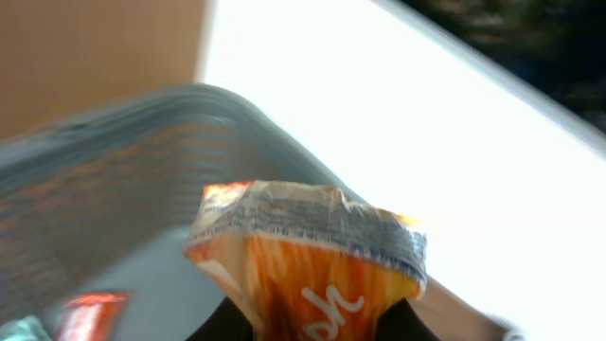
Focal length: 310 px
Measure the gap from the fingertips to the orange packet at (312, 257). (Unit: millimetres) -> 33 millimetres.
